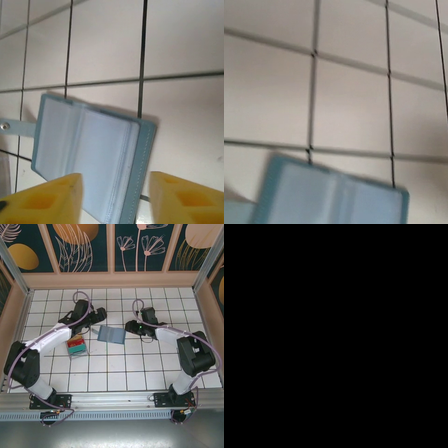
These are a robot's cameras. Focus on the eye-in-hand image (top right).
measured fingertip distance to the card holder near column 330, row 219 (millimeters):
164
